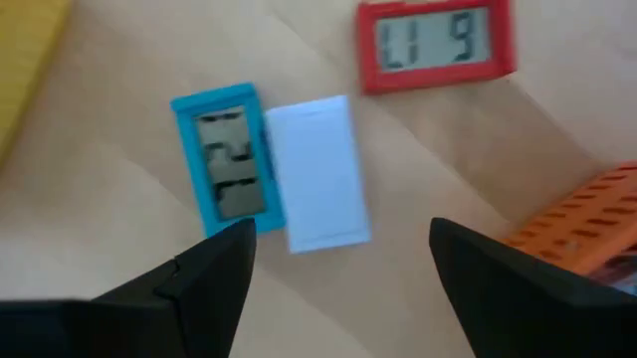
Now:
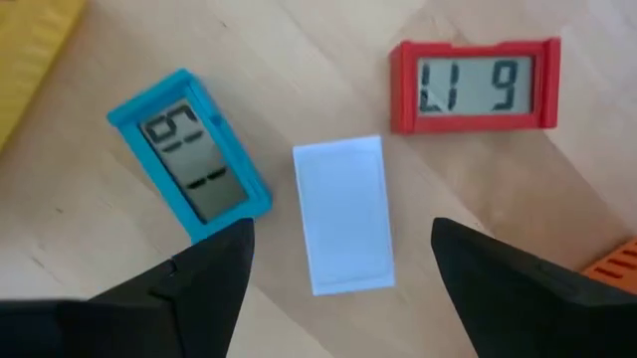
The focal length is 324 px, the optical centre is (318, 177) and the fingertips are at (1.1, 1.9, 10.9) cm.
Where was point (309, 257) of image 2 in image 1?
[287, 216]
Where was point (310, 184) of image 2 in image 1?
[284, 145]
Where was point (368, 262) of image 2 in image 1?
[344, 219]
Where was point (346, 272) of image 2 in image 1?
[324, 229]
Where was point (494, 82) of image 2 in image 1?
[452, 34]
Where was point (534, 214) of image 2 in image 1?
[509, 162]
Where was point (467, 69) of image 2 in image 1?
[425, 24]
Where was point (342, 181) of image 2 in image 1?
[314, 140]
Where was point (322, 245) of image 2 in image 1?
[300, 204]
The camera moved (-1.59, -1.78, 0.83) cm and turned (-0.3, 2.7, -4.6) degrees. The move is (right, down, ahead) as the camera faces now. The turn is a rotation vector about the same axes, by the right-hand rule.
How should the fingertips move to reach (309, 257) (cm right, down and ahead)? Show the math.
Match in image 1: (287, 216)
Lens distortion: small
With the camera's turn undone = (287, 216) rotated by (0.3, -2.7, 4.6) degrees = (269, 211)
Shift in y = 211 - 257 = -46 px
Pixels from centre = 211 - 177 = 34 px
Depth = (focal length · move down - pixels from centre · move ahead) / shift = (324 · (-1.78) - 34 · 0.83) / (-46) = (-576.72 - 28.22) / (-46) = -604.94 / (-46) = 13.2 cm
Right of the camera = (x - centre x) · depth / focal length = (309 - 318) · 13.2 / 324 = -0.4 cm
Down from the camera = (y - centre y) · depth / focal length = (257 - 177) · 13.2 / 324 = 3.3 cm
From the fingertips = (right, down, depth) - fingertips = (-0.4, 3.3, 13.2) - (1.1, 1.9, 10.9) = (-1.5, 1.4, 2.3) cm
Is that point where the fingertips would close? no
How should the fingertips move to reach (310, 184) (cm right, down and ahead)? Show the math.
Match in image 1: (284, 145)
Lens distortion: small
With the camera's turn undone = (284, 145) rotated by (0.3, -2.7, 4.6) degrees = (271, 140)
Shift in y = 140 - 184 = -44 px
Pixels from centre = 140 - 177 = -37 px
Depth = (focal length · move down - pixels from centre · move ahead) / shift = (324 · (-1.78) - (-37) · 0.83) / (-44) = (-576.72 - (-30.71)) / (-44) = -546.01 / (-44) = 12.4 cm
Right of the camera = (x - centre x) · depth / focal length = (310 - 318) · 12.4 / 324 = -0.3 cm
Down from the camera = (y - centre y) · depth / focal length = (184 - 177) · 12.4 / 324 = 0.3 cm
From the fingertips = (right, down, depth) - fingertips = (-0.3, 0.3, 12.4) - (1.1, 1.9, 10.9) = (-1.4, -1.6, 1.5) cm
Is that point where the fingertips would close? no
